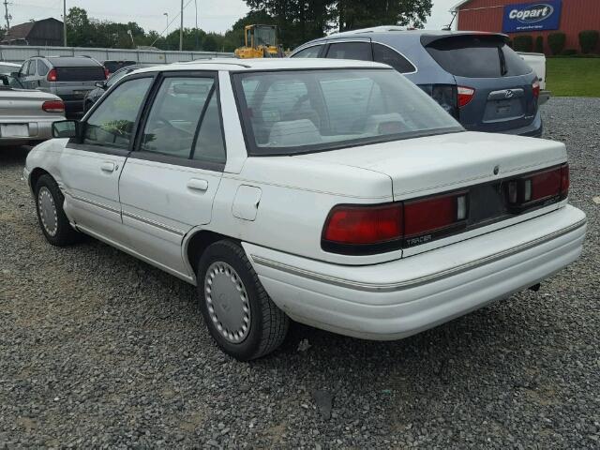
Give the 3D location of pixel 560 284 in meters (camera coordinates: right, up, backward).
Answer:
(1.80, -0.41, -4.33)

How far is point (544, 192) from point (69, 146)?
11.2 feet

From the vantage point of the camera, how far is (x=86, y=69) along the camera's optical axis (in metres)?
15.3

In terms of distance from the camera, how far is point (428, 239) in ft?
9.12

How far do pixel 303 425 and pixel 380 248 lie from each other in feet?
2.93

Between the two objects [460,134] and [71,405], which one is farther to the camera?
[460,134]

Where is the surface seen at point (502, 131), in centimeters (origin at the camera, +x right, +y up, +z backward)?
(209, 96, -643)

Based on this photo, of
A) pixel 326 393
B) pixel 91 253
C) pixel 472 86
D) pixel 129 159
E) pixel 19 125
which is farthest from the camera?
pixel 19 125

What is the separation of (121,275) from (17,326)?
101 centimetres

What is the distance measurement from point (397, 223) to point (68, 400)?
71.3 inches

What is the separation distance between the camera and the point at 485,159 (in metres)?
2.94

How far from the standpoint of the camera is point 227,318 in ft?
11.1

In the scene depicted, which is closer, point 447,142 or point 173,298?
point 447,142

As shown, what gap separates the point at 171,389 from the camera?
10.3 feet

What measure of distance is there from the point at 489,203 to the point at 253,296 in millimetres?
1238

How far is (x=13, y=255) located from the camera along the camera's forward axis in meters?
5.24

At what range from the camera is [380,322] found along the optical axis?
2.62 m

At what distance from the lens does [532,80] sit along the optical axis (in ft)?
22.0

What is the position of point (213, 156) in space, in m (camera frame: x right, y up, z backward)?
(-0.46, 0.37, -3.35)

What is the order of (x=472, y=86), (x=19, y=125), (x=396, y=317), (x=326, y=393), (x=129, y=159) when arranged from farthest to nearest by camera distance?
(x=19, y=125), (x=472, y=86), (x=129, y=159), (x=326, y=393), (x=396, y=317)

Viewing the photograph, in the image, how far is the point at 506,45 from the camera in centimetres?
691

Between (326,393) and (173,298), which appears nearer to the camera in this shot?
(326,393)

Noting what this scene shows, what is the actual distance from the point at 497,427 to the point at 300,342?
119 centimetres
